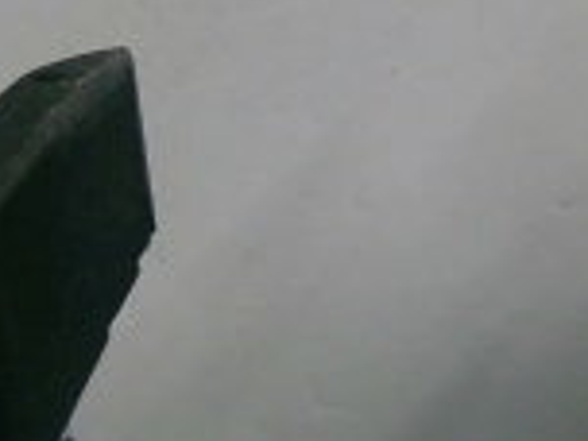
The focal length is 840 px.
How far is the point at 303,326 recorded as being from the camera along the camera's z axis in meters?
0.143

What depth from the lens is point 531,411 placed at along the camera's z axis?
123mm

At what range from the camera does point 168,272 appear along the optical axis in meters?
0.159

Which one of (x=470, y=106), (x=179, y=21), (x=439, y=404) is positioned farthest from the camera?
(x=179, y=21)

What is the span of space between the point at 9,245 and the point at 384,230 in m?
0.081

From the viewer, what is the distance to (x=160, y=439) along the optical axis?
0.468 ft

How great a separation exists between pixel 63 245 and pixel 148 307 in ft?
0.233

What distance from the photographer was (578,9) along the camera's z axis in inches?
6.09

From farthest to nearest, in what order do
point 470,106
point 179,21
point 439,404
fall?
point 179,21 > point 470,106 > point 439,404

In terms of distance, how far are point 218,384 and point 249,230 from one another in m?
0.029

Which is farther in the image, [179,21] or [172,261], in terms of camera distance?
[179,21]

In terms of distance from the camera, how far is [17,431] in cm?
7.8

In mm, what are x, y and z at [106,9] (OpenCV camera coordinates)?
(-44, -50, 203)

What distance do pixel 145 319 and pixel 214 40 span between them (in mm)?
65

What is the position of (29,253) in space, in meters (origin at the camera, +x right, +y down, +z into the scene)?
(-0.023, 0.003, 0.080)

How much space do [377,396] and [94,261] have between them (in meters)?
0.057

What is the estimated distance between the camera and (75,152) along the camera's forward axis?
0.089m

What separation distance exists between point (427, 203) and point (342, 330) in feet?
0.087

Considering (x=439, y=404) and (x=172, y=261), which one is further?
(x=172, y=261)

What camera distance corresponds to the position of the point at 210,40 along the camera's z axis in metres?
0.186

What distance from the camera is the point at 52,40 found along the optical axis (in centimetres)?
20.4

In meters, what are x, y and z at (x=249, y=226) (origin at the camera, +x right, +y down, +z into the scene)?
(-0.008, 0.001, 0.157)
